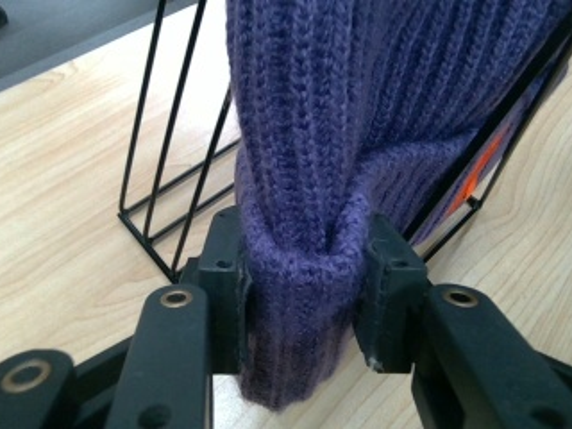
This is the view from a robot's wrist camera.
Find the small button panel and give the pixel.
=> I can't see the small button panel here.
